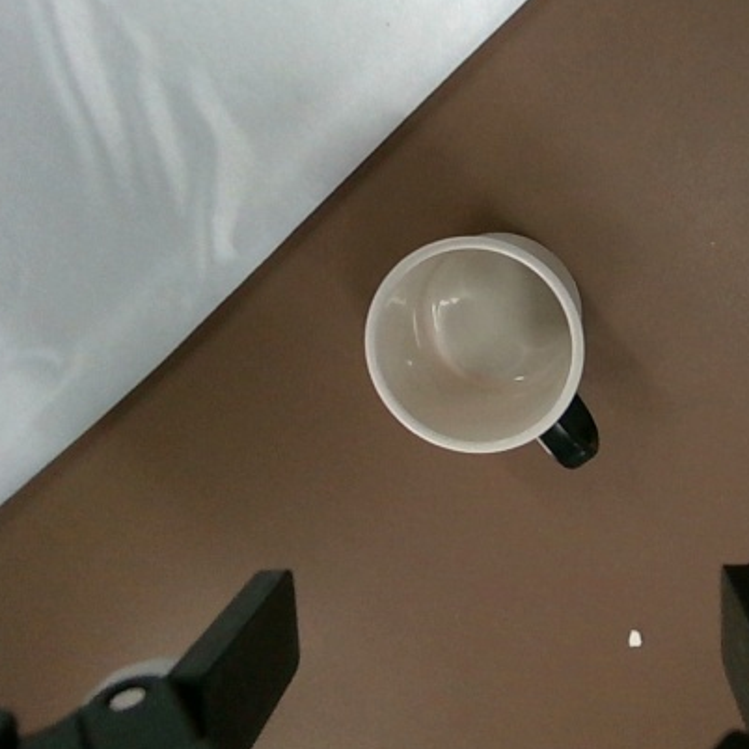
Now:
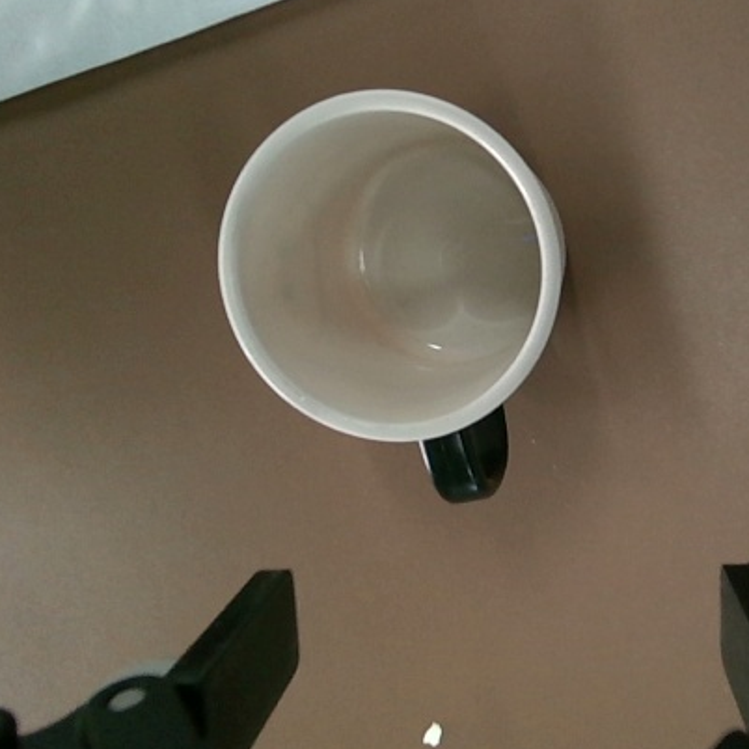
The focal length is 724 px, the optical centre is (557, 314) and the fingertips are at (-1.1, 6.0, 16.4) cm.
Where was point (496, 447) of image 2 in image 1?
[586, 421]
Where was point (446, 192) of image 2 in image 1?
[479, 279]
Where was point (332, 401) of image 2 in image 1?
[474, 437]
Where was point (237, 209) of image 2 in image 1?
[371, 350]
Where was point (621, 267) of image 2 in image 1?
[614, 271]
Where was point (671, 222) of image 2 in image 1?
[633, 227]
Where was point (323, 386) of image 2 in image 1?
[464, 431]
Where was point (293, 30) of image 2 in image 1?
[335, 218]
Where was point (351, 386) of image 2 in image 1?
[481, 424]
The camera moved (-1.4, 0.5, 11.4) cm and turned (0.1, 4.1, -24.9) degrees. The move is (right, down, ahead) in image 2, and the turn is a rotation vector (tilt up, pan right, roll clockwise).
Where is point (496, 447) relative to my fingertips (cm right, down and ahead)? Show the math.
Match in image 1: (586, 421)
Lens distortion: small
Corrected for the turn = (586, 421) rotated by (-0.1, -4.1, 24.9) degrees = (488, 414)
Parallax in y = 414 − 447 = -33 px
Pixels from centre = 414 − 314 = 100 px
Depth = (focal length × move down − pixels from centre × move ahead) ÷ parallax = (724 × 0.5 − 100 × 11.4) ÷ (-33) = (362 − 1140) ÷ (-33) = -778 ÷ (-33) = 23.6 cm
Right of the camera = (x − centre x) × depth ÷ focal length = (496 − 557) × 23.6 ÷ 724 = -2.0 cm
Down from the camera = (y − centre y) × depth ÷ focal length = (447 − 314) × 23.6 ÷ 724 = 4.3 cm
Offset = (right, down, depth) − fingertips = (-2.0, 4.3, 23.6) − (-1.1, 6.0, 16.4) = (-0.9, -1.7, 7.2) cm
Would the fingertips close on that exact spot? no
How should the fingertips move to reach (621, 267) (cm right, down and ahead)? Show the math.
Match in image 1: (614, 271)
Lens distortion: small
Corrected for the turn = (614, 271) rotated by (-0.1, -4.1, 24.9) degrees = (576, 289)
Parallax in x = 576 − 621 = -45 px
Pixels from centre = 576 − 557 = 19 px
Depth = (focal length × move right − pixels from centre × move ahead) ÷ parallax = (724 × (-1.4) − 19 × 11.4) ÷ (-45) = (-1013.6 − 216.6) ÷ (-45) = -1230.2 ÷ (-45) = 27.3 cm
Right of the camera = (x − centre x) × depth ÷ focal length = (621 − 557) × 27.3 ÷ 724 = 2.4 cm
Down from the camera = (y − centre y) × depth ÷ focal length = (267 − 314) × 27.3 ÷ 724 = -1.8 cm
Offset = (right, down, depth) − fingertips = (2.4, -1.8, 27.3) − (-1.1, 6.0, 16.4) = (3.5, -7.8, 10.9) cm
Would the fingertips close on that exact spot? no
